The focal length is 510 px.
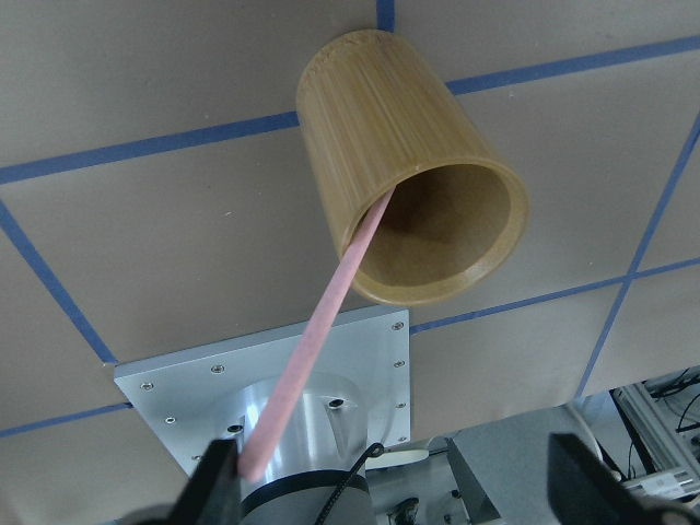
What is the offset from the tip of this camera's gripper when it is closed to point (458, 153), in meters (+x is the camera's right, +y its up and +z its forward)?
(0.028, 0.098, 0.030)

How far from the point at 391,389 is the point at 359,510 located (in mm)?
135

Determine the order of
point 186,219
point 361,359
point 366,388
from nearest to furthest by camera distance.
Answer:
point 186,219 < point 361,359 < point 366,388

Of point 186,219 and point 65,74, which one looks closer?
point 65,74

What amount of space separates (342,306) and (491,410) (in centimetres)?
31.4

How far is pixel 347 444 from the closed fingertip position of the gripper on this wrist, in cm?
31.6

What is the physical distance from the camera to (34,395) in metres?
0.42

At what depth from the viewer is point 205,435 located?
0.51 metres

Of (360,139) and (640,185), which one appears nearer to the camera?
(360,139)

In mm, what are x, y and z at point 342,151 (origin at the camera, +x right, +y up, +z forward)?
(-4, 47, 217)

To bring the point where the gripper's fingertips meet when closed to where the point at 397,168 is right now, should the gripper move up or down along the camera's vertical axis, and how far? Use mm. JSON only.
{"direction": "up", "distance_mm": 93}

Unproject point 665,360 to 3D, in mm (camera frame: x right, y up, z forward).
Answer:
(404, -126, 654)

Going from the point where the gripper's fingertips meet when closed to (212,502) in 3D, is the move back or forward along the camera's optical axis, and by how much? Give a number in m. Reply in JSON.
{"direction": "back", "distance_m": 0.041}

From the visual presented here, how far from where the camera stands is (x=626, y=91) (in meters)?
0.34

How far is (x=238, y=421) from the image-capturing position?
0.46m

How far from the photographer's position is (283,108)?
297 mm

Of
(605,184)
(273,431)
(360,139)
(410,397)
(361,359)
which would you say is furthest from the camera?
(410,397)

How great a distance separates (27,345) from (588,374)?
1.967ft

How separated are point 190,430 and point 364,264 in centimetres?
34.8

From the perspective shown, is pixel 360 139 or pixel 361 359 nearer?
pixel 360 139

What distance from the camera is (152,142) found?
0.29m

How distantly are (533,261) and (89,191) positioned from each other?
0.35m

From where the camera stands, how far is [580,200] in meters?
0.41

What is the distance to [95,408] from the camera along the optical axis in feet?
1.49

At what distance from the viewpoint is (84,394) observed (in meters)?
0.44

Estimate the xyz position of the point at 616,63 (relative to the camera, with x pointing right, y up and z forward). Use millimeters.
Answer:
(170, 128, 327)

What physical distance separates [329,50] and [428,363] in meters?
0.35
